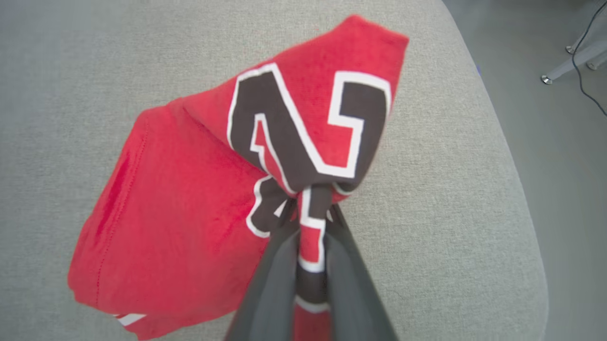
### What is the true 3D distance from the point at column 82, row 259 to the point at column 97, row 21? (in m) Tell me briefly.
Around 0.279 m.

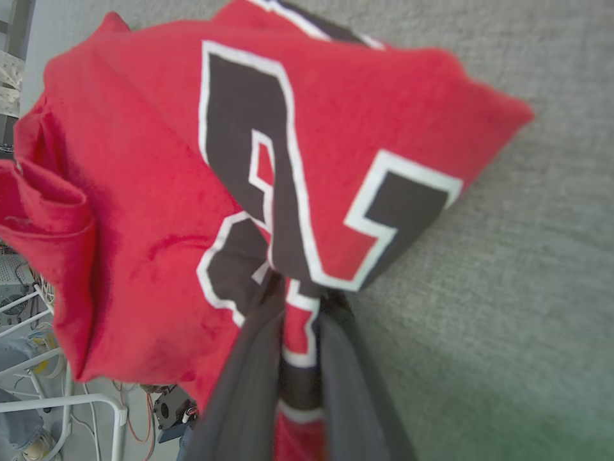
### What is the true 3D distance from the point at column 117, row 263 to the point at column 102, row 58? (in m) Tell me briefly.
Around 0.080 m.

